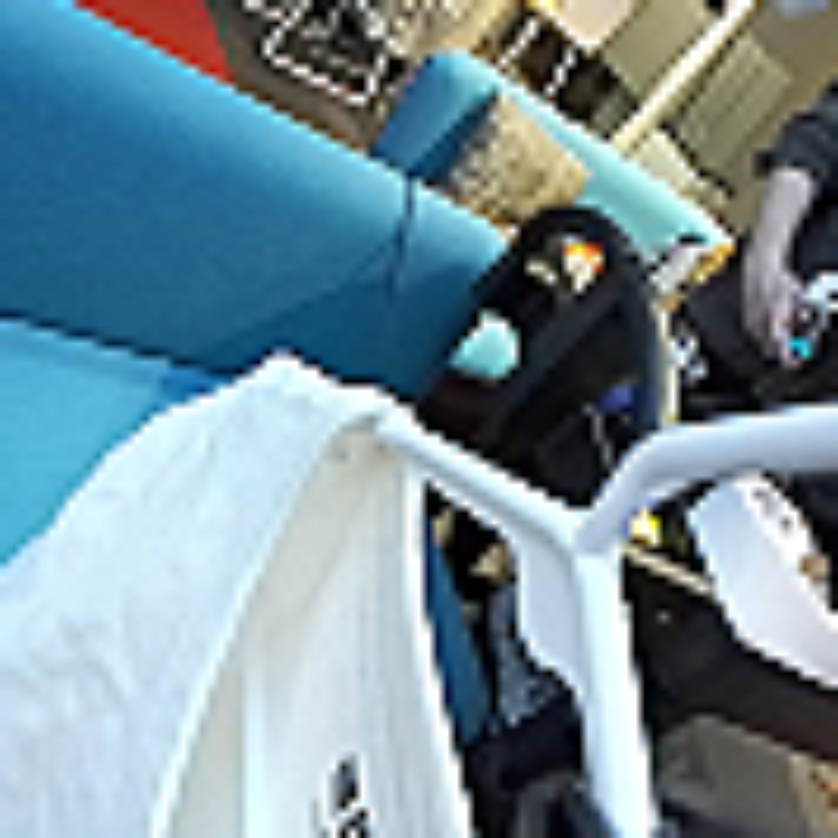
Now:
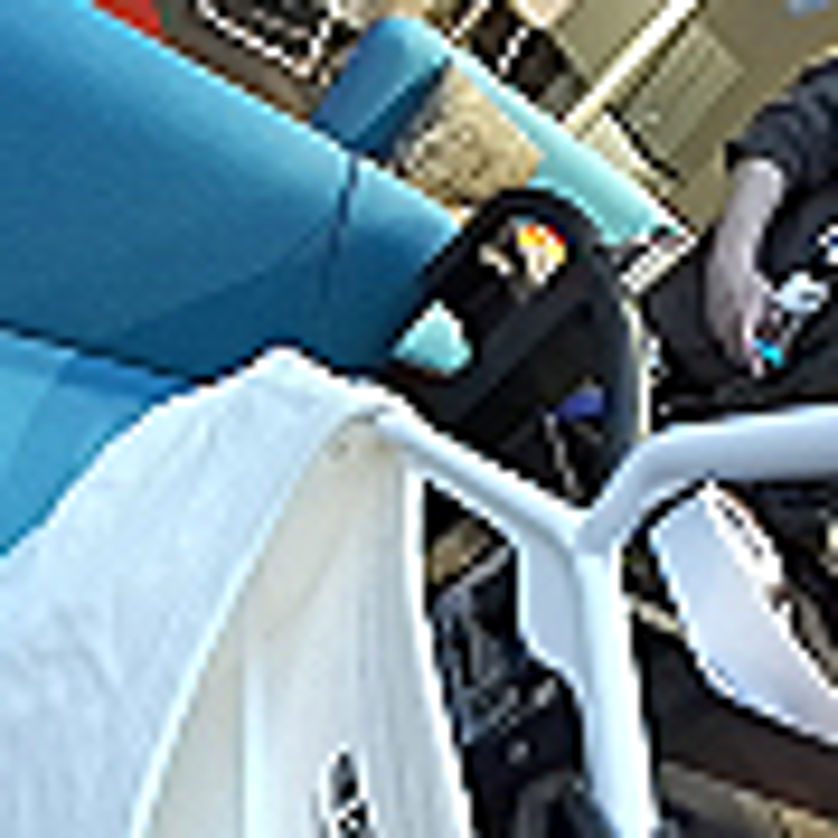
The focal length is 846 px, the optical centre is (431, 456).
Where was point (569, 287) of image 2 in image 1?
[604, 294]
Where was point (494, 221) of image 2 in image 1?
[538, 237]
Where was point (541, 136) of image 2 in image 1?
[588, 155]
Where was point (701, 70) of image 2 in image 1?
[748, 85]
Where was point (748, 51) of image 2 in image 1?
[797, 64]
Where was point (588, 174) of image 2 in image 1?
[633, 189]
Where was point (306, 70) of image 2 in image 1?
[362, 103]
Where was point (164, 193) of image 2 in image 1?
[246, 222]
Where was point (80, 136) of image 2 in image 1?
[175, 177]
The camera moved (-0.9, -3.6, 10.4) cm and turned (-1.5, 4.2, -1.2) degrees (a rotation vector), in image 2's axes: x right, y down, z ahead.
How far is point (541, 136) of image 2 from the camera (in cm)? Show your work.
Same point in image 1: (588, 155)
Lens distortion: small
With the camera's turn undone = (588, 155) rotated by (1.5, -4.2, 1.2) degrees = (532, 136)
Shift in x = 532 − 541 = -9 px, too small to triangulate
Depth ≈ 201.4 cm
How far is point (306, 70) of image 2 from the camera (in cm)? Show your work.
Same point in image 1: (362, 103)
Lens distortion: small
With the camera's turn undone = (362, 103) rotated by (1.5, -4.2, 1.2) degrees = (306, 72)
Shift in y = 72 − 70 = 2 px, too small to triangulate
Depth ≈ 361.2 cm
